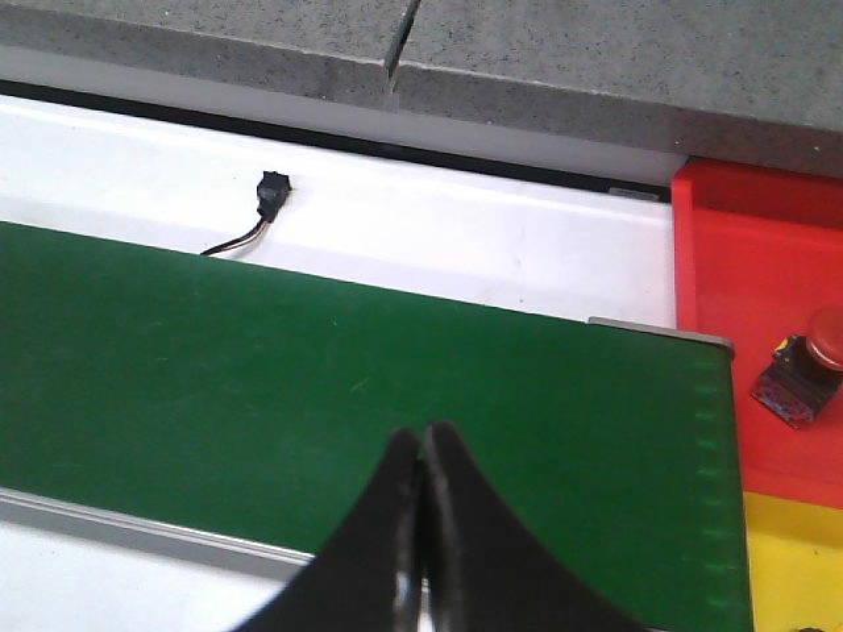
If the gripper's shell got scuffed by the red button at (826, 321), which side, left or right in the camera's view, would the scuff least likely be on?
left

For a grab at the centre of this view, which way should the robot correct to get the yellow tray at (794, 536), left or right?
right

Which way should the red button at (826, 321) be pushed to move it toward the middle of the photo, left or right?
left

